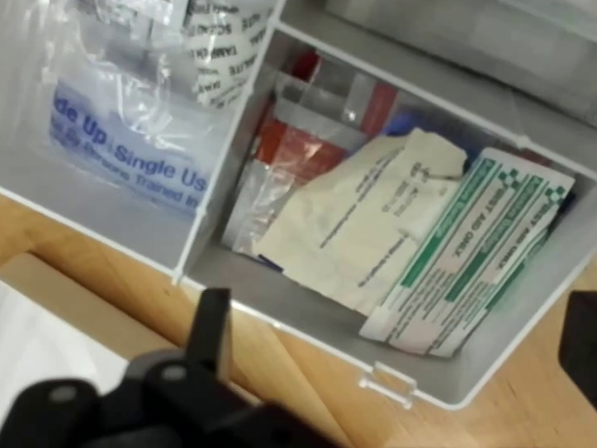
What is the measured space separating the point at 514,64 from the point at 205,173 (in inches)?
4.24

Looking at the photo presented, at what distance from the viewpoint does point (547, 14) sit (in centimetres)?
16.5

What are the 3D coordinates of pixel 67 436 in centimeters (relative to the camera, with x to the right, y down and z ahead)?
(-3.6, 3.3, 9.3)

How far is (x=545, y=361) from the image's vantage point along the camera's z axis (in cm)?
24.0

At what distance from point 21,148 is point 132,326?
92mm

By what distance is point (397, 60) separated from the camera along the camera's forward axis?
167mm

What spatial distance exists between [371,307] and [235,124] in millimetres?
84

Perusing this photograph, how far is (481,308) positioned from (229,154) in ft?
0.34

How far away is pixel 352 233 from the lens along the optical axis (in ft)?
0.63

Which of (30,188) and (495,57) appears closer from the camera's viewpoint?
(495,57)

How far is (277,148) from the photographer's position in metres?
0.20

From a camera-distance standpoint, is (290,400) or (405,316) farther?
(290,400)

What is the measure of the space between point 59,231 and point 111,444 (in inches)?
7.10

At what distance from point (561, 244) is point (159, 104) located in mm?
136

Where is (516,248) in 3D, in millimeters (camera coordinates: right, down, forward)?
(71, 8, 198)

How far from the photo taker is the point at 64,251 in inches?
10.70

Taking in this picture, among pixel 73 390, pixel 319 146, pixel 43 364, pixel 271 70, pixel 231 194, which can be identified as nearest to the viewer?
pixel 73 390

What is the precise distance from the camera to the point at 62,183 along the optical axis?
0.23 meters

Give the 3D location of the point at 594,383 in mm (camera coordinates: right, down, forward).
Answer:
(71, 38, 145)

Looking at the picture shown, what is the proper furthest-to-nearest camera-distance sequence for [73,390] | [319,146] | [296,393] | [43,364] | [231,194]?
[43,364], [296,393], [231,194], [319,146], [73,390]

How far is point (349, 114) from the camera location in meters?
0.20

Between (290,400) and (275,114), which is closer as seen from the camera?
(275,114)

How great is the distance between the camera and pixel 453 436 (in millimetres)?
268
